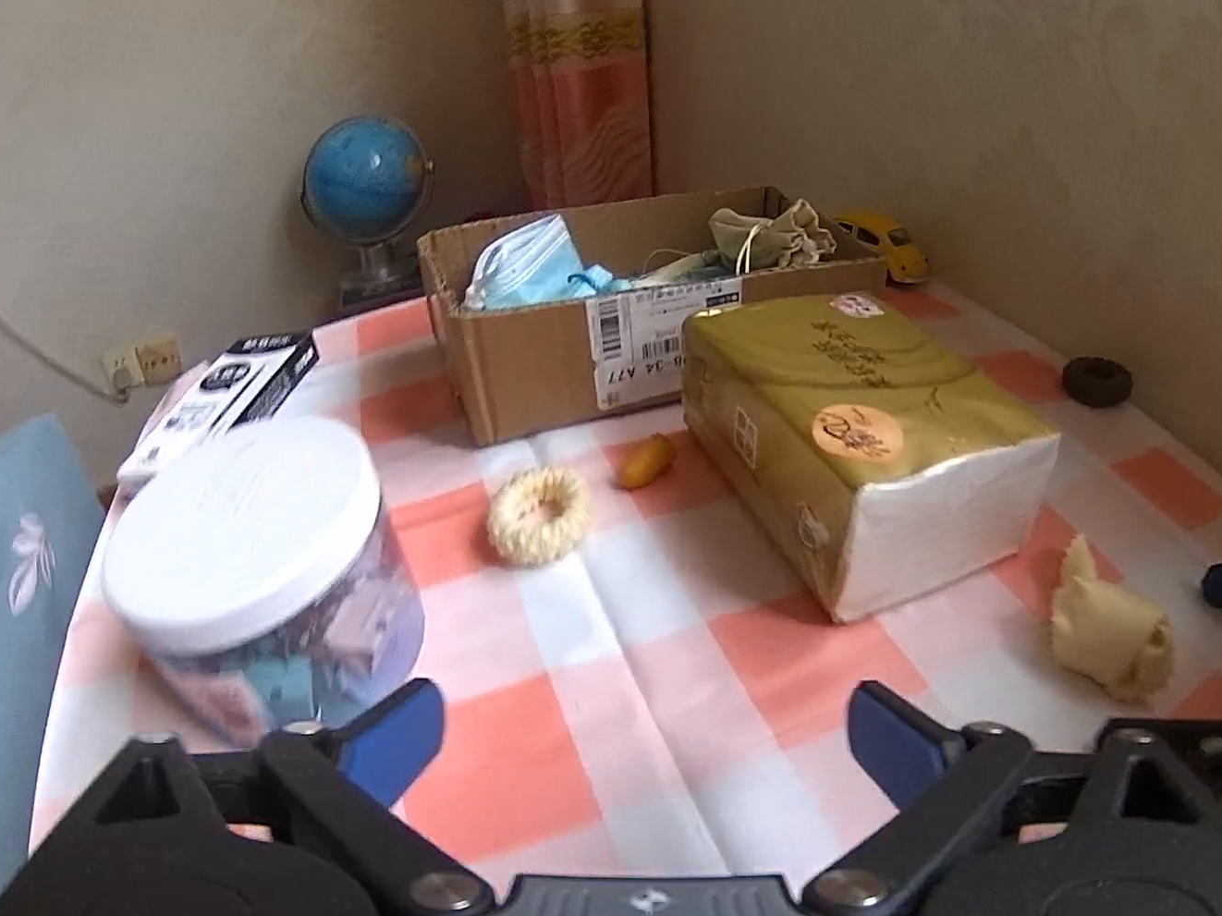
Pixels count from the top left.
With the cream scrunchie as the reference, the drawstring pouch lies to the right in the picture.
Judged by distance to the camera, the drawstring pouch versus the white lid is farther.
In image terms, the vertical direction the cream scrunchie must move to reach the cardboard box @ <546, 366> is up.
